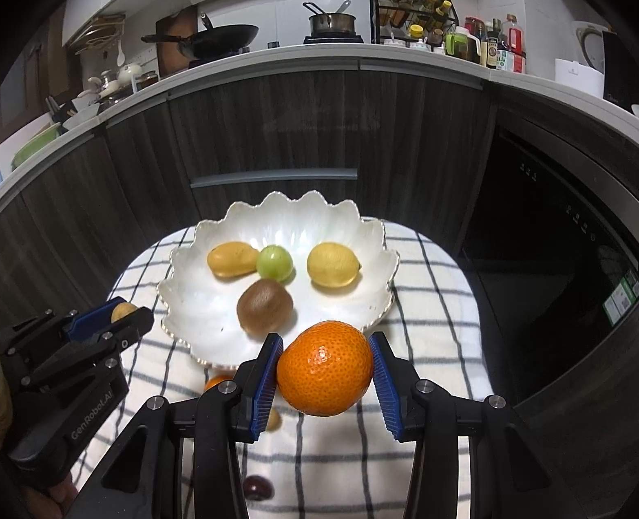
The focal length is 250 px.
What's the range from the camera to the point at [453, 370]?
~23.0cm
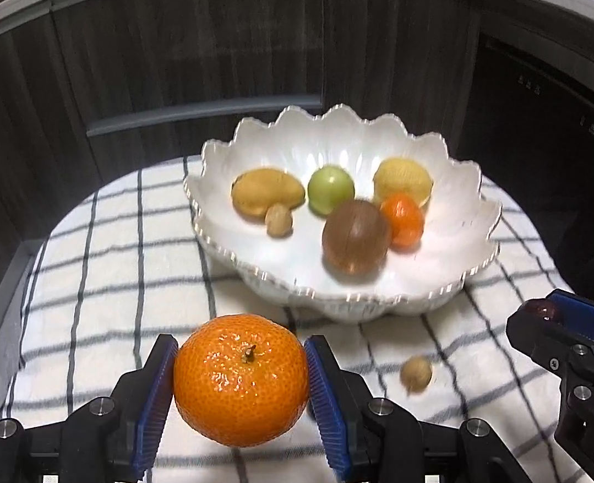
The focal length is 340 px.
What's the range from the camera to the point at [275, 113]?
~77.3cm
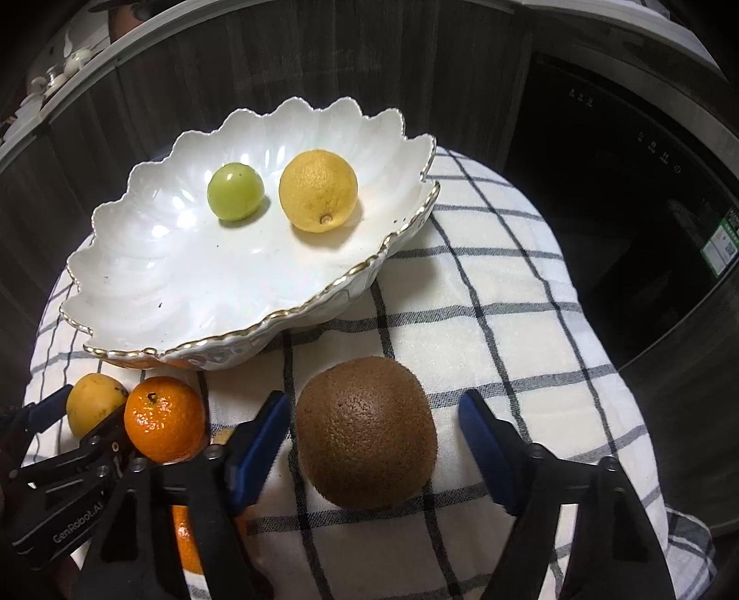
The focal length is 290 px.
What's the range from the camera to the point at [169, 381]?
~11.9cm
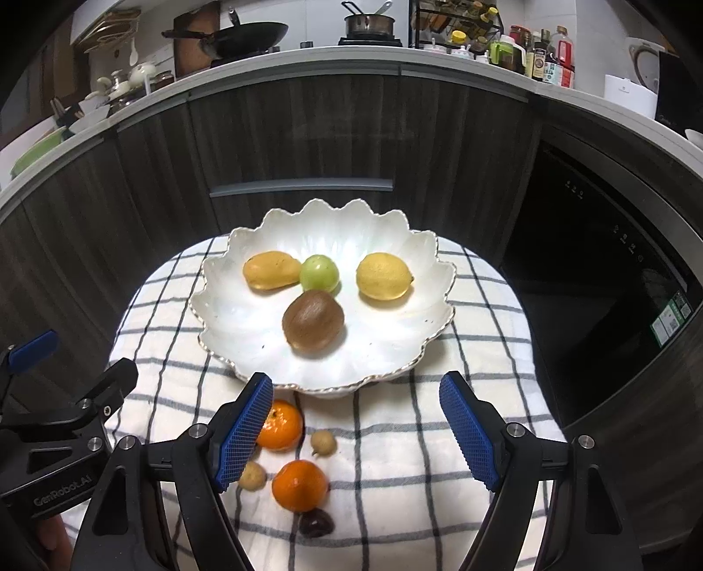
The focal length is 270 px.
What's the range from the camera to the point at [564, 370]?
~49.1cm
